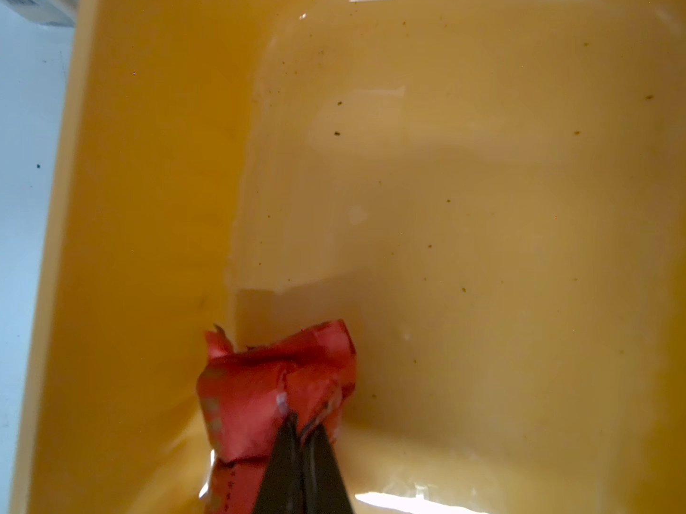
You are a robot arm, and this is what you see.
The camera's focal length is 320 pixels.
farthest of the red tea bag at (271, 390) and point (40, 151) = point (40, 151)
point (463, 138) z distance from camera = 11 cm
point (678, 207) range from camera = 11 cm
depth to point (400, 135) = 12 cm
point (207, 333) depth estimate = 11 cm
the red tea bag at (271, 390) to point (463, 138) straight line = 10 cm
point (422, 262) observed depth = 11 cm
